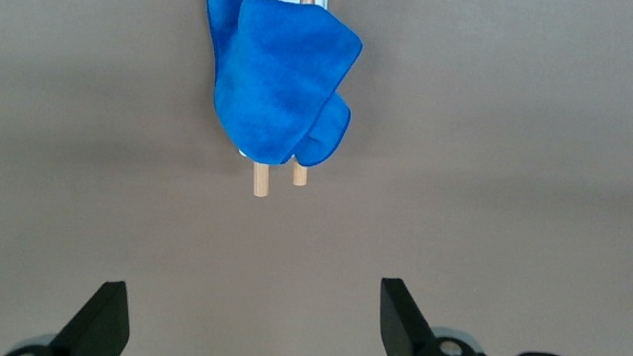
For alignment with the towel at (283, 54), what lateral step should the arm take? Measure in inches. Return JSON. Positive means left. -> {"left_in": -0.4}
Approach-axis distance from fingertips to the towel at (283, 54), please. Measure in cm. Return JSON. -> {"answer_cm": 22.9}
